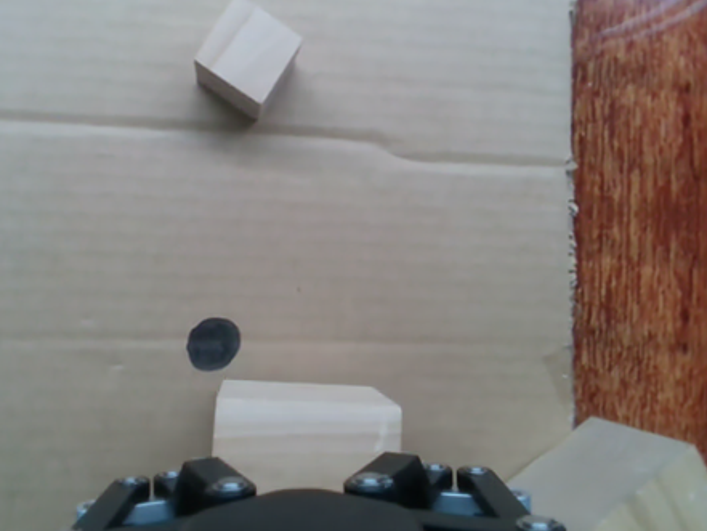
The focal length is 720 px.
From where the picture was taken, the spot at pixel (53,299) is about 11.2 inches away.
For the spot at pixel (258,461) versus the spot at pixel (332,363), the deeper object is the spot at pixel (332,363).
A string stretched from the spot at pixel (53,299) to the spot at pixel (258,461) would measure 4.4 inches.
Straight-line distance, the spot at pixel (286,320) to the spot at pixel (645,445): 5.8 inches.
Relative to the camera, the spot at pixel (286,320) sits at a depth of 11.8 inches.
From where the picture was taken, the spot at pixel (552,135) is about 12.8 inches away.
